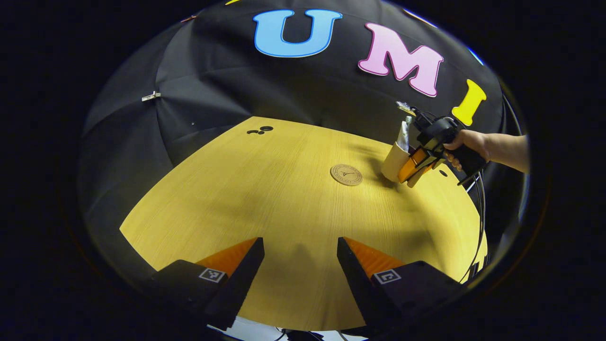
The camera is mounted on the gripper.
- farther from viewpoint the beige cup at (394, 162) vs the wooden table at (246, 199): the beige cup
- the pale green toothbrush at (408, 119) camera distance: 11.5 inches
- larger camera distance point (318, 215) or the round cork coaster at (346, 174): the round cork coaster at (346, 174)
